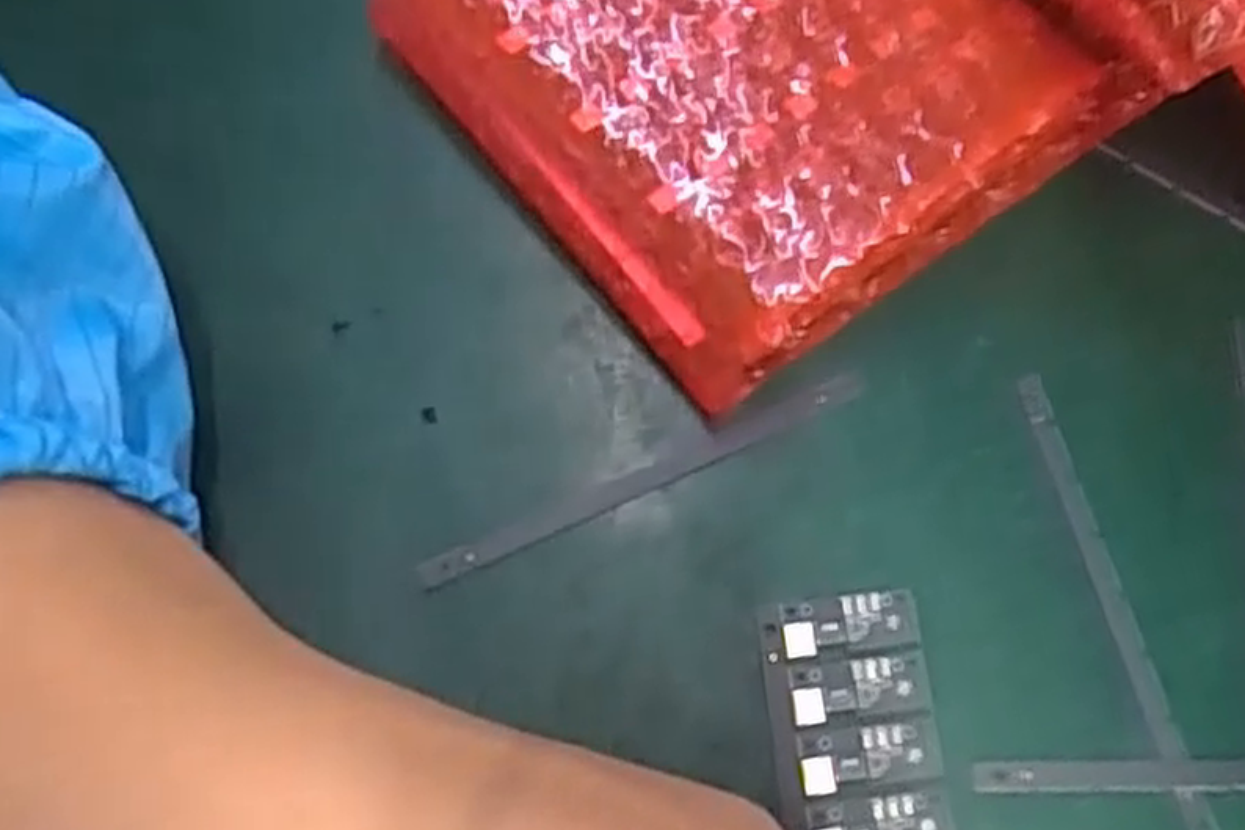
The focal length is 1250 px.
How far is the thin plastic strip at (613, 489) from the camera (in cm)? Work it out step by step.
Edges: (418, 583), (860, 380)
Real span ≈ 9.5 cm
Span in pixels = √((860 - 418)² + (583 - 380)²) = 486 px
Distance from the camera = focal length · real span / span in pixels = 1250 · 9.5 / 486 = 24.4 cm
